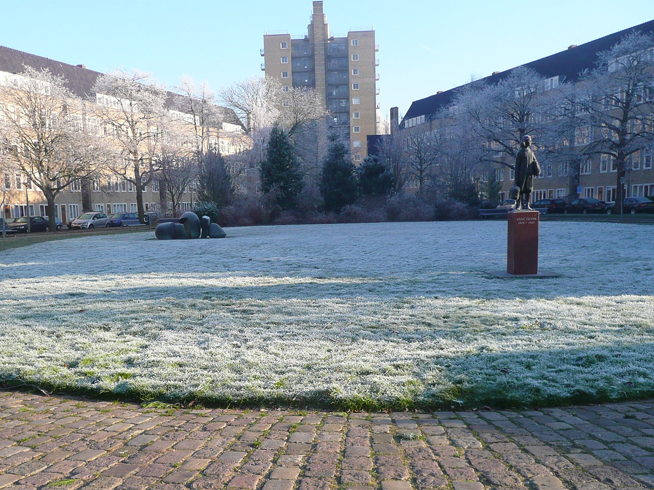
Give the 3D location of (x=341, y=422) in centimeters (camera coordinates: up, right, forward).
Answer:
(-132, 10, 385)

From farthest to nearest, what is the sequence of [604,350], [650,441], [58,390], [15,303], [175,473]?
[15,303] → [604,350] → [58,390] → [650,441] → [175,473]

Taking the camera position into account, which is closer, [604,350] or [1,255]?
[604,350]

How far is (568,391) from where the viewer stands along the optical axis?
14.4ft

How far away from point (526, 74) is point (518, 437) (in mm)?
50794

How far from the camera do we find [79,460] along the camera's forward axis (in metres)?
3.14

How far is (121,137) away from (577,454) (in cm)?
4686

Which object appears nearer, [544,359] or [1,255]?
[544,359]

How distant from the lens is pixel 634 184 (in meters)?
57.9

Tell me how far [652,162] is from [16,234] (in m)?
59.8

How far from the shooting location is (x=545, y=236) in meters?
21.0

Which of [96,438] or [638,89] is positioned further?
[638,89]

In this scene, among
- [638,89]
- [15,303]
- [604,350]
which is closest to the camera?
[604,350]

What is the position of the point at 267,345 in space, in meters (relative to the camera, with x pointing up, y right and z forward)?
(-1.11, -0.66, 5.69)

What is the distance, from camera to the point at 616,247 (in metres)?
16.1

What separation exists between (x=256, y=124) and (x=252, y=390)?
49377 millimetres

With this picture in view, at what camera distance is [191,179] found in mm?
45991

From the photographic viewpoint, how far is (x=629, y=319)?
677 centimetres

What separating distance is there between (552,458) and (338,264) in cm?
1001

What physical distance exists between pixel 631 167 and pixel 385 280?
170 ft

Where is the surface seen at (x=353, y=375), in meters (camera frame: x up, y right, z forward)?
(-1.18, 0.23, 4.71)

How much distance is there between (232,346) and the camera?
224 inches

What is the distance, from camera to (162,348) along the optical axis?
556 centimetres
